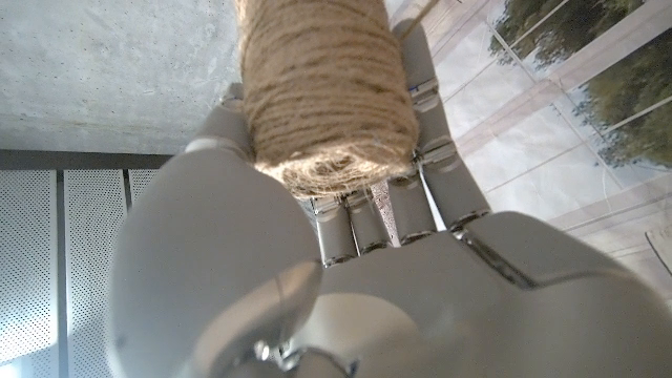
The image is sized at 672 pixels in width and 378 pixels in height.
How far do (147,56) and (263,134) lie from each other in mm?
1012

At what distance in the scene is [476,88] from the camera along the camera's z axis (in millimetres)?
458

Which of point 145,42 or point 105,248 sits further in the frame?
point 105,248

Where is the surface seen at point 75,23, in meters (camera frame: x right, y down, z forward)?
(-0.715, -0.440, 0.654)

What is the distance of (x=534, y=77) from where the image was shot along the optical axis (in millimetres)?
394

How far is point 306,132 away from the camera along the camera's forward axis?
0.246 feet

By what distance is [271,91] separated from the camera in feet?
0.26

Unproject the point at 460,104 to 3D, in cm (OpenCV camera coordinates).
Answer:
(26.6, -17.1, 47.9)

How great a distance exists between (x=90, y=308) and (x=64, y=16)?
0.81 metres

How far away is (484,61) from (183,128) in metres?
1.19

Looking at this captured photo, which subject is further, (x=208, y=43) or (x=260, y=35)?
(x=208, y=43)

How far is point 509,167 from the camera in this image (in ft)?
1.39

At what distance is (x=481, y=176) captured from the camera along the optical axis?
0.46 m

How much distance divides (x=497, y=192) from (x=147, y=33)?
104.3 centimetres

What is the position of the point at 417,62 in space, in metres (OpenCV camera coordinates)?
(0.036, -0.050, 0.096)

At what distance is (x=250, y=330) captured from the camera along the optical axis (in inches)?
1.77

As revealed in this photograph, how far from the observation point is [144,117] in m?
0.98

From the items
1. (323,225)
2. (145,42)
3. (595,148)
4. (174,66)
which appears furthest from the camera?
(174,66)

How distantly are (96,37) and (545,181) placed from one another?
3.855 ft

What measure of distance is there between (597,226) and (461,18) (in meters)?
0.41

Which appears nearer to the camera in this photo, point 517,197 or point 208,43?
point 517,197

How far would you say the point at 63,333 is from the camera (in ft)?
2.40

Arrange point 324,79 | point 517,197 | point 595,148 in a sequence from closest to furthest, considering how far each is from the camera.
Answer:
point 324,79 < point 595,148 < point 517,197
